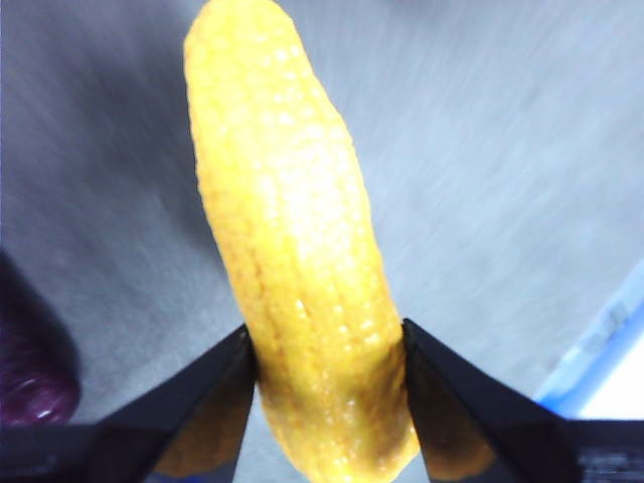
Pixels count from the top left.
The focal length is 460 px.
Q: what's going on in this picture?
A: A yellow corn cob sits between two dark gripper fingers above a grey surface, with a glossy dark purple object at the left and something blue and white at the right edge.
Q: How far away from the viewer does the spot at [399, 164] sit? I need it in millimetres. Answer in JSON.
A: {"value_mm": 270}
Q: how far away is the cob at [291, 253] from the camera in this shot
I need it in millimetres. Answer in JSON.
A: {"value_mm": 96}
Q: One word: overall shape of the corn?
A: Elongated
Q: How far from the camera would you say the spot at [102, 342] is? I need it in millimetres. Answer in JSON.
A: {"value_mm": 229}
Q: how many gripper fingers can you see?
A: Two fingers
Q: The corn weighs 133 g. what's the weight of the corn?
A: The corn weighs 133 g.
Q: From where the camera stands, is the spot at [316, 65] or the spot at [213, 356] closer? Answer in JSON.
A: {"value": "spot at [213, 356]"}
